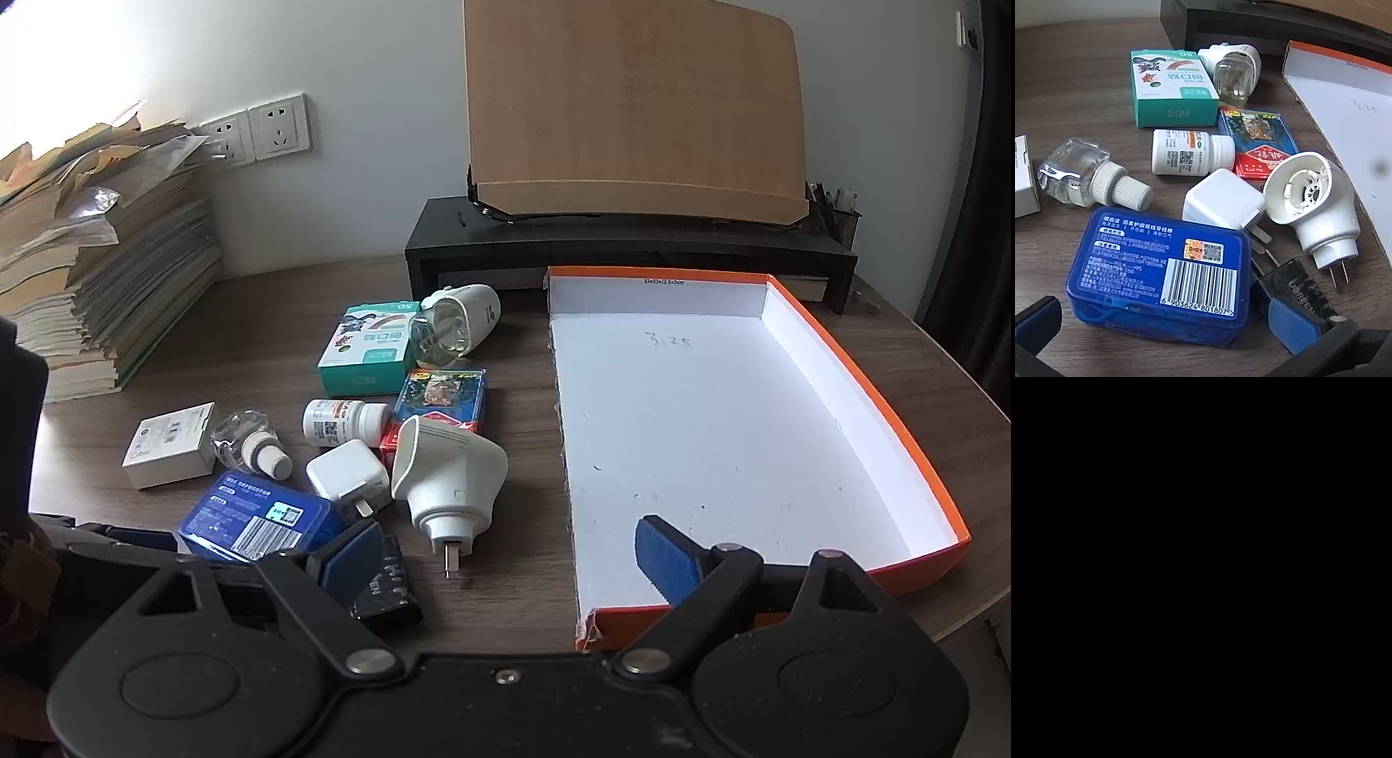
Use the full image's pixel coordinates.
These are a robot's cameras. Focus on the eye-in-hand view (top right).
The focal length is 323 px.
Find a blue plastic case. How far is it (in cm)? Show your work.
Position in the image: (1161, 272)
Edge pixels: (1073, 261), (1249, 295)
Apparent size = sqrt((1249 - 1073)^2 + (295 - 261)^2) = 179 px
Physical size: about 8.8 cm
Distance = focal length * physical size / apparent size = 323 * 8.8 / 179 = 15.9 cm
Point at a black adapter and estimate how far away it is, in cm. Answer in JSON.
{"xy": [1298, 287], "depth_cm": 16.9}
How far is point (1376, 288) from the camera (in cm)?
19.4
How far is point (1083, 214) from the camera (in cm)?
21.5
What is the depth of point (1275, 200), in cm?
20.1
